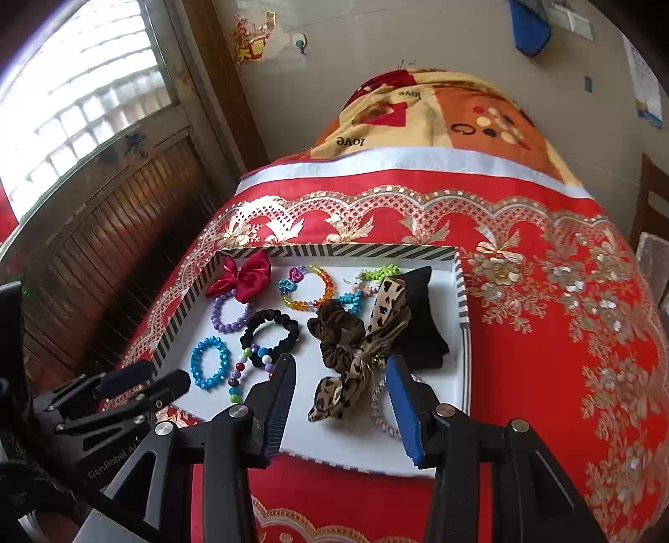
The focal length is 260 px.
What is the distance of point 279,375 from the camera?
101 millimetres

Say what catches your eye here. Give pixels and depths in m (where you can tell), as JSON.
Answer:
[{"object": "black scrunchie", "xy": [270, 330], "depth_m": 0.282}, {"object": "red satin bow", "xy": [245, 276], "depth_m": 0.323}, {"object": "brown scrunchie", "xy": [335, 338], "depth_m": 0.231}, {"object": "orange blanket", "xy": [439, 113], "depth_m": 0.404}, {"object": "blue bead bracelet", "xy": [209, 370]}, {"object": "leopard bow", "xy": [368, 347], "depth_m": 0.217}]

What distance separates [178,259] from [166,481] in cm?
63.4

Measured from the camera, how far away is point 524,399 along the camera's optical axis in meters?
0.173

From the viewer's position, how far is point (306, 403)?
0.719 ft

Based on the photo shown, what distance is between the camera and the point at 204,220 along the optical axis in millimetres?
620

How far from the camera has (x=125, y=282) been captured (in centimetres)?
41.2

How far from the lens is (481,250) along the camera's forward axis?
0.294 meters

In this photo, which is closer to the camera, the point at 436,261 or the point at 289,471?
the point at 289,471

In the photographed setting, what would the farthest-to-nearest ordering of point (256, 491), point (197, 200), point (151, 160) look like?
1. point (197, 200)
2. point (151, 160)
3. point (256, 491)

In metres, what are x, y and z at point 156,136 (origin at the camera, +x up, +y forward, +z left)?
(0.371, 0.399, 0.417)

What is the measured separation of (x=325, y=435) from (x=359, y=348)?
0.081 m

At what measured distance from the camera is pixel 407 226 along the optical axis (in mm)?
336

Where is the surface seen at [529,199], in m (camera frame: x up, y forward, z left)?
(0.148, 0.290, -0.293)

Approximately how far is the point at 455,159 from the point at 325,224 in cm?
23.5

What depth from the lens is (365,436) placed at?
190 millimetres

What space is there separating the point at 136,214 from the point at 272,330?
444 mm

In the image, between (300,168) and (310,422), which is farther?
(300,168)
